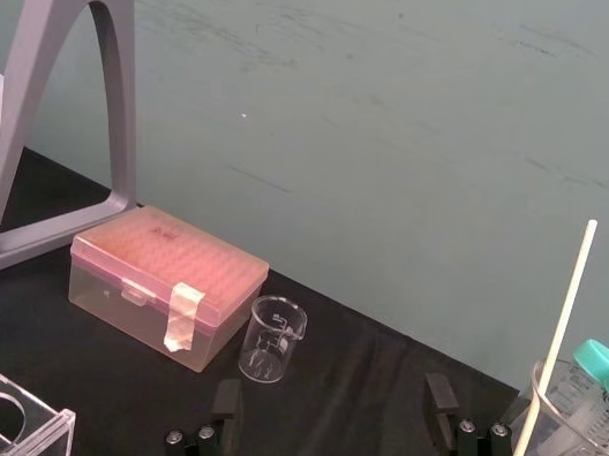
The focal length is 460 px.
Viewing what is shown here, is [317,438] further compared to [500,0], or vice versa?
[500,0]

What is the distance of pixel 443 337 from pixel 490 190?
246 millimetres

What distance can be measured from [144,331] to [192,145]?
0.496m

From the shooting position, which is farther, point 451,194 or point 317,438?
point 451,194

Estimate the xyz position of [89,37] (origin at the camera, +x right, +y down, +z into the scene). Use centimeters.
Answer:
(-34.8, -30.9, 73.3)

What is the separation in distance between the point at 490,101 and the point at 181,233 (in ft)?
1.456

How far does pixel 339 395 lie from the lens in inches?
12.85

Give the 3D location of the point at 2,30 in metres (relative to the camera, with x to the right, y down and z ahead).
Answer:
(-0.524, -0.344, 0.788)

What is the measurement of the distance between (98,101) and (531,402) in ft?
2.520

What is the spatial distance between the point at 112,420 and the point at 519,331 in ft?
1.963

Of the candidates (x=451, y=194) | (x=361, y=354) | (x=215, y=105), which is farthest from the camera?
(x=215, y=105)

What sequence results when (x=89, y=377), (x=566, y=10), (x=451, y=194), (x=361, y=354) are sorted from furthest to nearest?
(x=451, y=194) → (x=566, y=10) → (x=361, y=354) → (x=89, y=377)

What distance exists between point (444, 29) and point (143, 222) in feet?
1.497

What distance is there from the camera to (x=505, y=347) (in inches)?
26.91

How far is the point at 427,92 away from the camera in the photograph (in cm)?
60.8

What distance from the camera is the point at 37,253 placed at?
0.349 metres

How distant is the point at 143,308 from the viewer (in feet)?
0.968

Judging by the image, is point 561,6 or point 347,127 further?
point 347,127

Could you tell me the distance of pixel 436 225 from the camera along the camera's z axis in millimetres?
660

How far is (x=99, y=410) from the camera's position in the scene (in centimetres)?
25.5

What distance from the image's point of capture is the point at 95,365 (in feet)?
0.921

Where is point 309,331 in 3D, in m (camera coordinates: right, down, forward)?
(0.004, 0.087, 0.381)

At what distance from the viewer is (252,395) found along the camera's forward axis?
30.1cm
